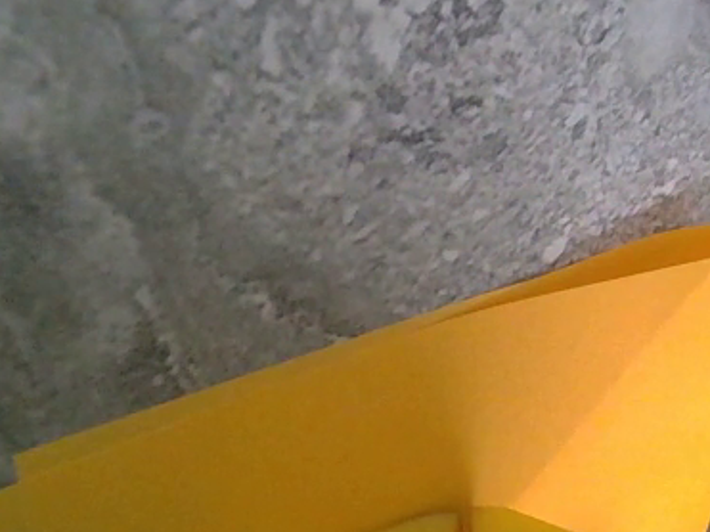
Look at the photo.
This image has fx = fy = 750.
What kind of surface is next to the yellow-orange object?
A mottled grey surface
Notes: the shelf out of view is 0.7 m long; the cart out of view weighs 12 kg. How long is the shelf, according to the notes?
0.7 m
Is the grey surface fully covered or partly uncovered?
Partly uncovered
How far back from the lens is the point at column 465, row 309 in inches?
3.0 inches
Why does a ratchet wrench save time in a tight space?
It lets you keep turning a fastener by swinging the handle back and forth without lifting the wrench off.
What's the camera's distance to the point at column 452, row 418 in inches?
3.1 inches
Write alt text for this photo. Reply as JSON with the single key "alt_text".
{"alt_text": "Close-up of a yellow-orange object with a straight edge against a mottled grey surface"}
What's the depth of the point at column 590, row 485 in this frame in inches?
4.0 inches
